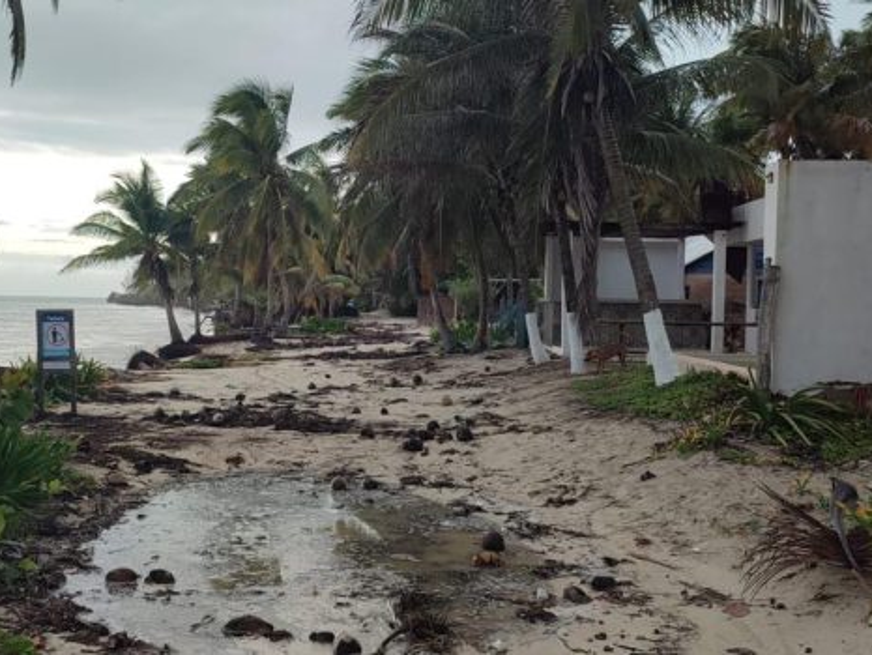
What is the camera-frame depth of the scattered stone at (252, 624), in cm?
477.3
